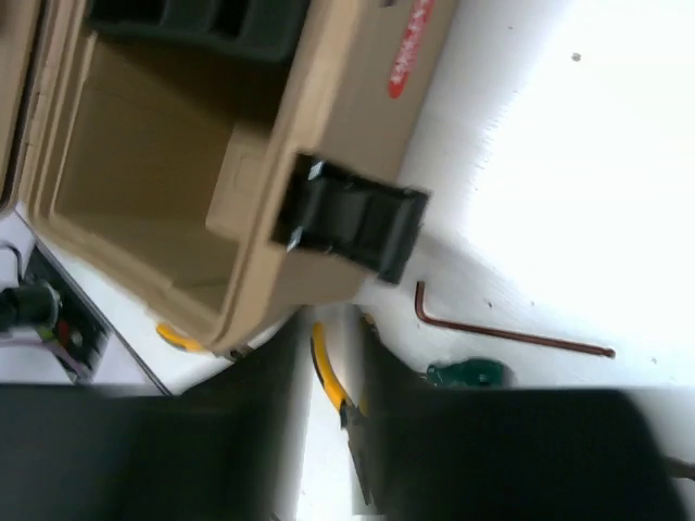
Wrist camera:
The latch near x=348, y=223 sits 22.0 centimetres from the camera.
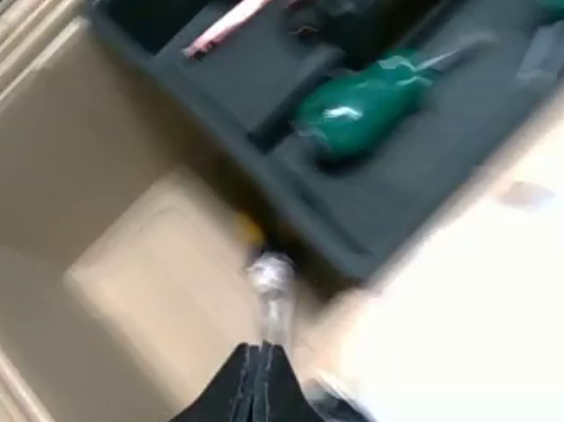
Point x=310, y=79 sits 31.7 centimetres from the camera.
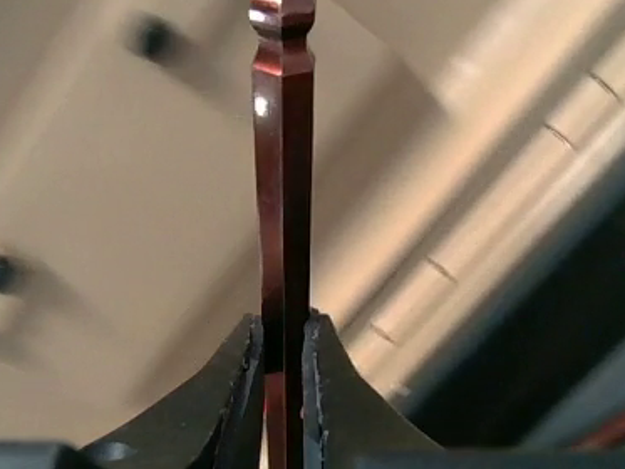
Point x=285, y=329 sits 13.0 centimetres from the camera.
